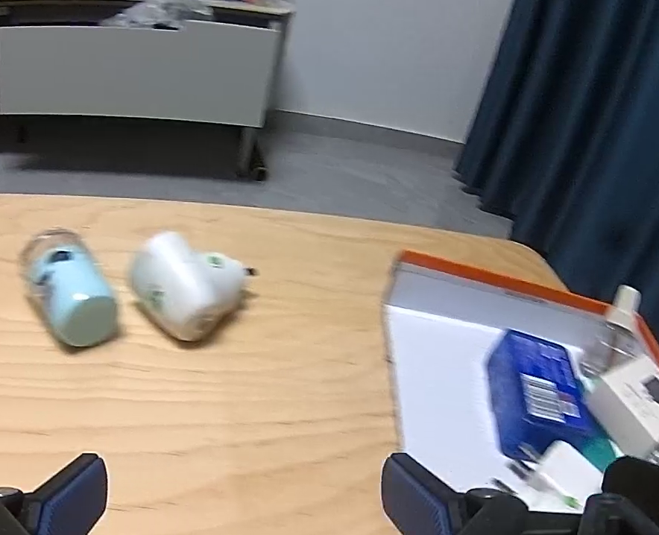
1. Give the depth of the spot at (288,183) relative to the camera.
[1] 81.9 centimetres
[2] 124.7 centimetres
2
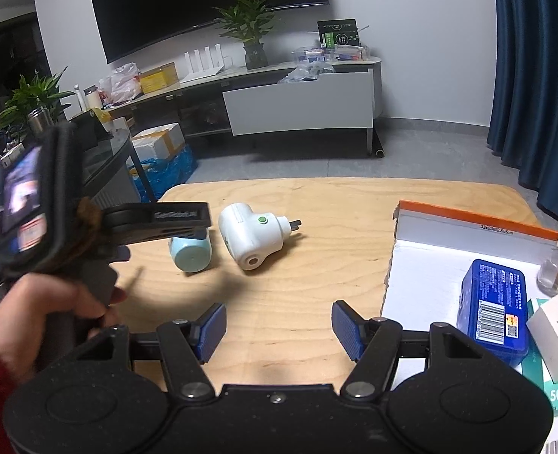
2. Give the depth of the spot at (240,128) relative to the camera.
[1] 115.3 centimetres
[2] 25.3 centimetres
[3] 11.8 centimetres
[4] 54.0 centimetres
1
